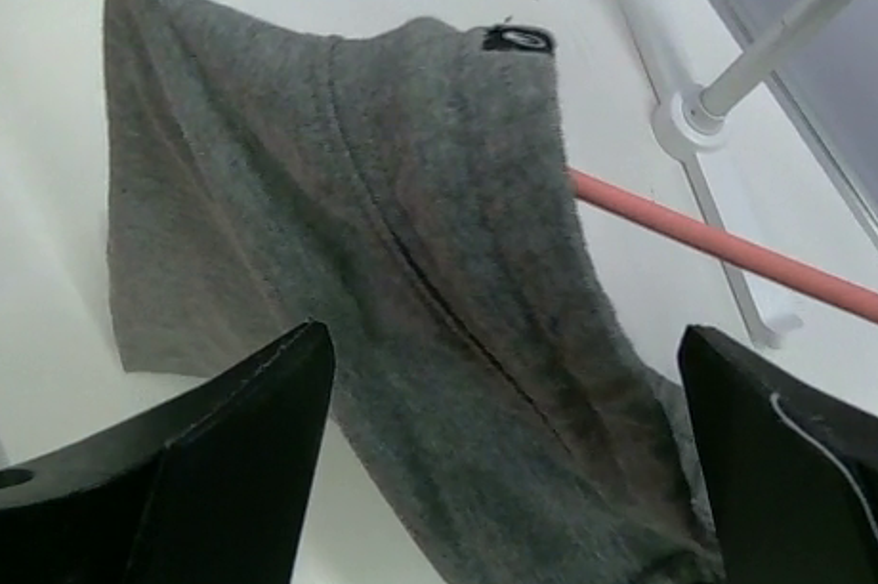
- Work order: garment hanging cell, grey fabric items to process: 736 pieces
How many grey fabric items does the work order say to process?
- The work order lists 736 pieces.
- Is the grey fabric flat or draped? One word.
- Draped
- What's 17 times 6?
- 17 times 6 is 102.
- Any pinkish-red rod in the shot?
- Yes, a pinkish-red rod is visible on the right side.
- Distance from the jaw tips to the point seen at (403,266) along the approach axis?
- About 1.2 centimetres.
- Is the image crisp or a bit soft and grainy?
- It's a bit soft and grainy, especially across the fabric.
